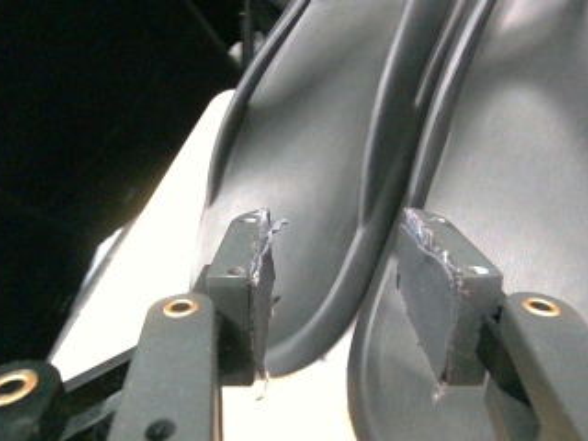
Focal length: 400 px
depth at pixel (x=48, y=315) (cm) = 114.4
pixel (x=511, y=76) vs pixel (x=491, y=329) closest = pixel (x=491, y=329)
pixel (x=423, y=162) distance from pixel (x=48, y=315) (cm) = 127.2
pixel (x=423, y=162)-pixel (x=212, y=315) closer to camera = pixel (x=212, y=315)
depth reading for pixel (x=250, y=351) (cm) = 7.7
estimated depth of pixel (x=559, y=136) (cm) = 14.5
